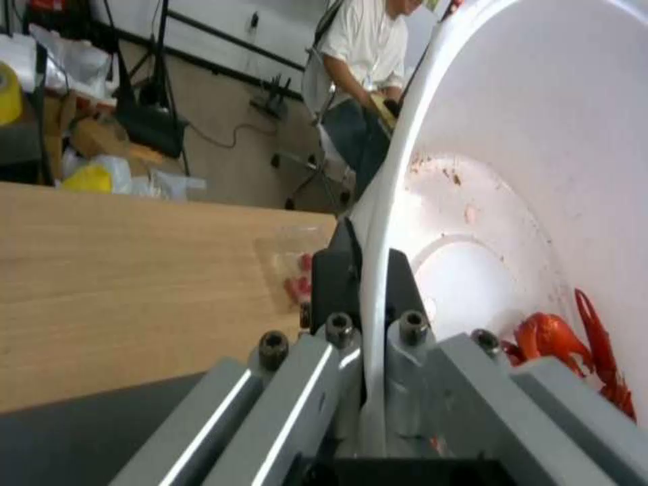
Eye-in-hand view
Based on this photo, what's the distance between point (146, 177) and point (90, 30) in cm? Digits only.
104.3
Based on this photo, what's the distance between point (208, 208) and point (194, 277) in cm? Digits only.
14.3
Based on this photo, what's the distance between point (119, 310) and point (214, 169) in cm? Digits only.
173.0
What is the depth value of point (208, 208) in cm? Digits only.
63.2
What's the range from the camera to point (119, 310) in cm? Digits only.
43.7
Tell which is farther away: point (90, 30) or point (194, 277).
point (90, 30)
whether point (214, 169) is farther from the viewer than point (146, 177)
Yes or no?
Yes.
